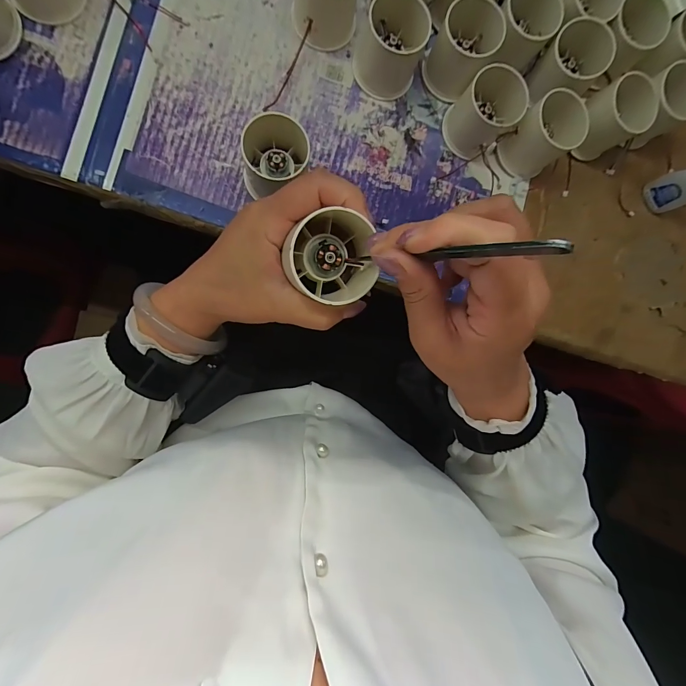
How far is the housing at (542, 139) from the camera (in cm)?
31.2
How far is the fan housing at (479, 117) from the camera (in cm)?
30.6
